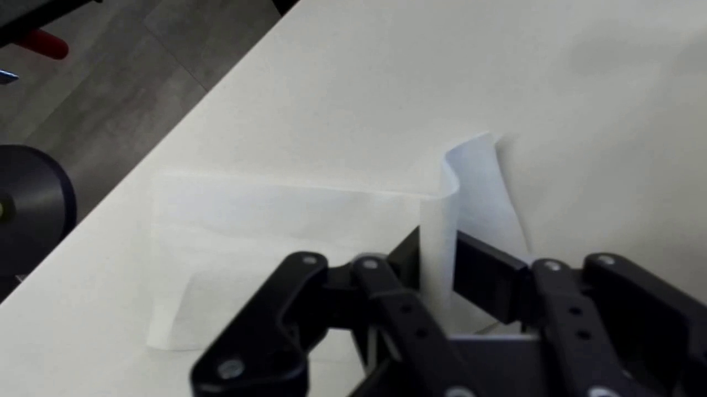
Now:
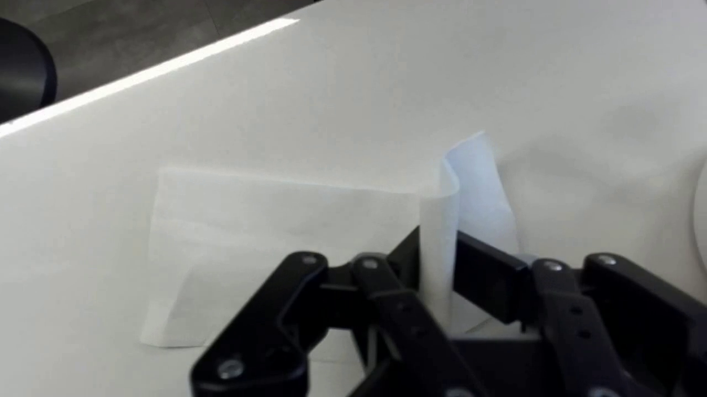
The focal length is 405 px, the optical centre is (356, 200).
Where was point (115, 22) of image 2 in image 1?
[98, 106]
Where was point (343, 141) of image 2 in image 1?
[391, 119]
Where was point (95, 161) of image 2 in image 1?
[166, 235]
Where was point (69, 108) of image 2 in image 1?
[121, 195]
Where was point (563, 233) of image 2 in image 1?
[650, 119]
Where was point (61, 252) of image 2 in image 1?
[173, 331]
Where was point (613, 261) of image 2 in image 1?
on the gripper
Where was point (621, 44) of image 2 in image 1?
out of view
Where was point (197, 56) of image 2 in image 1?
[217, 96]
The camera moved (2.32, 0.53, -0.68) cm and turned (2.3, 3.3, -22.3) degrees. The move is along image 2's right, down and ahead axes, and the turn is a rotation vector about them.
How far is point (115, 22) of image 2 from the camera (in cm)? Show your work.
Same point in image 1: (98, 106)
Lens distortion: small
With the camera's turn undone = (98, 106) rotated by (-2.3, -3.3, 22.3) degrees = (122, 23)
Disparity in x = 122 - 115 = 7 px, too small to triangulate
Estimated depth ≈ 113.1 cm
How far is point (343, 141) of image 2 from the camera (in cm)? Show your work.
Same point in image 1: (391, 119)
Lens distortion: small
With the camera's turn undone = (391, 119) rotated by (-2.3, -3.3, 22.3) degrees = (393, 150)
Disparity in x = 393 - 343 = 50 px
Pixels from centre = 393 - 356 = 37 px
Depth = (focal length * move right - pixels from centre * move ahead) / disparity = (405 * 2.32 - 37 * (-0.68)) / 50 = (939.6 - (-25.16)) / 50 = 964.76 / 50 = 19.3 cm
